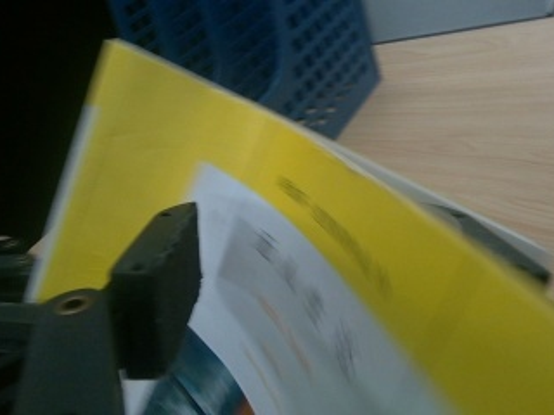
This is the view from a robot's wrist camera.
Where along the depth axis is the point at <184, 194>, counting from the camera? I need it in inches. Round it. 6 in.
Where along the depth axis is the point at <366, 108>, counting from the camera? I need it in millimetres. 403 mm.
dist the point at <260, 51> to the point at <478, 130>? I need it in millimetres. 227 mm.
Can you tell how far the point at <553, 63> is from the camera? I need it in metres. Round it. 0.33 m.
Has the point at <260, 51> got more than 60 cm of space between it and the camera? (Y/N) N.
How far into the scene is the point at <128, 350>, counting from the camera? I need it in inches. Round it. 3 in.
